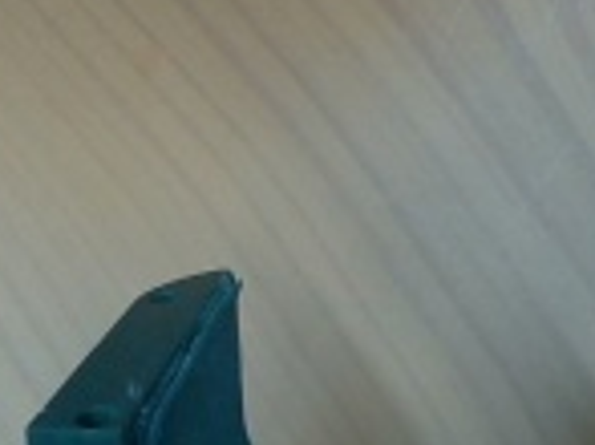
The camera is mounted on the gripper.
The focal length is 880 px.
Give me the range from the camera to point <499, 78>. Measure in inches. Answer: 5.5 in
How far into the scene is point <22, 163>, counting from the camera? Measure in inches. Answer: 5.7 in
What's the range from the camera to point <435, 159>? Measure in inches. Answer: 5.3 in
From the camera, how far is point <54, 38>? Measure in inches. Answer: 6.0 in
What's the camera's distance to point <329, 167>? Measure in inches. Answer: 5.4 in
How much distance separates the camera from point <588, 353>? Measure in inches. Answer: 4.8 in
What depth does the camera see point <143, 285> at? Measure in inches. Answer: 5.3 in
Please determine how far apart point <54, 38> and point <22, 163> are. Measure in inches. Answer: 0.9 in
